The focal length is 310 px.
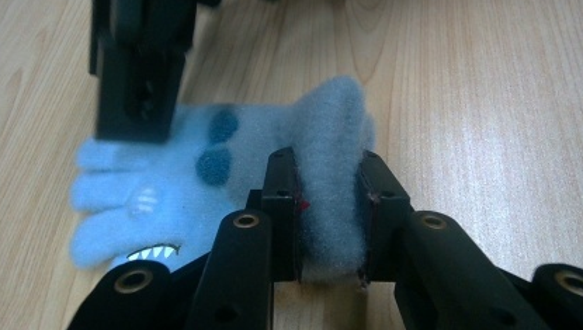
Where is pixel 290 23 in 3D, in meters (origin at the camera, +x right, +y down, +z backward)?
(-0.001, -0.077, -0.164)

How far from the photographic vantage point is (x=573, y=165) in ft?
0.345

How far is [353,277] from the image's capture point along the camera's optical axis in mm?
100

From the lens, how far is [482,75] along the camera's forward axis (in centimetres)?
12.7

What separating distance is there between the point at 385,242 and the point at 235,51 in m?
0.132

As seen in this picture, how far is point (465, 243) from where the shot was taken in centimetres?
6.2

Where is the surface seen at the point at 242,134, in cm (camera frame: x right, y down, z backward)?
(-1.7, -1.1, -10.6)

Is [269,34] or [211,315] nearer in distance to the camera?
[211,315]

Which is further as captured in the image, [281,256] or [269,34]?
[269,34]

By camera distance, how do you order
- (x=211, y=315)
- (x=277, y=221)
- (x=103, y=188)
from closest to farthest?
(x=211, y=315), (x=277, y=221), (x=103, y=188)

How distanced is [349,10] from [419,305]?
14.6 cm

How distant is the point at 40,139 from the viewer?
171 mm

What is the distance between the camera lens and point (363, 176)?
0.275ft

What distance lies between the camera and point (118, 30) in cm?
8.8

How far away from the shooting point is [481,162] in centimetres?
11.2

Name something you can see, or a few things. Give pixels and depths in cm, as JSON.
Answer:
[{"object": "light blue glove", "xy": [207, 179], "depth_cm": 10.3}]

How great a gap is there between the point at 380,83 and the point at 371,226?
8.4 centimetres

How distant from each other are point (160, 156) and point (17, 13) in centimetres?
23.2
